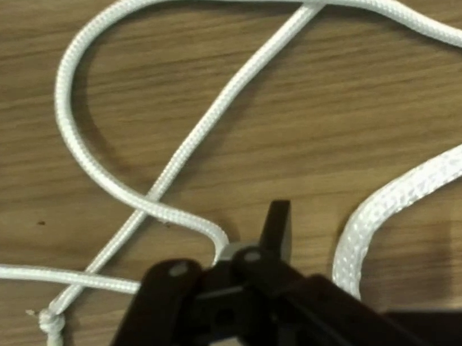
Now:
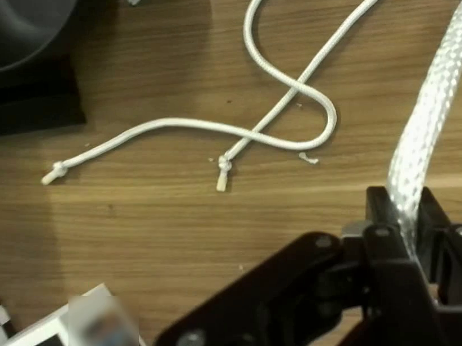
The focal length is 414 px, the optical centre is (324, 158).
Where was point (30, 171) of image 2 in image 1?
out of view
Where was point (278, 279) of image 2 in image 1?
on the gripper
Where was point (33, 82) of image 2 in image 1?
out of view
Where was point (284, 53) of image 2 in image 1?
[124, 141]
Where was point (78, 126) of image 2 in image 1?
out of view
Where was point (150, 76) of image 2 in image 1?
out of view
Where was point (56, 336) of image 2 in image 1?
out of view
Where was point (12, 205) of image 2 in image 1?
out of view
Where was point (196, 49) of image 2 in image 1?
out of view
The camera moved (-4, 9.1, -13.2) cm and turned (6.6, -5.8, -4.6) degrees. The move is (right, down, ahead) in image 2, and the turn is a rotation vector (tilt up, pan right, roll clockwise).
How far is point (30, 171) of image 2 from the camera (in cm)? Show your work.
Same point in image 1: out of view, so can't triangulate
Depth ≈ 36.5 cm
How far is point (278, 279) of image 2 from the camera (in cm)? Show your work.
Same point in image 1: it moves with the camera, so can't triangulate
Depth ≈ 10.3 cm
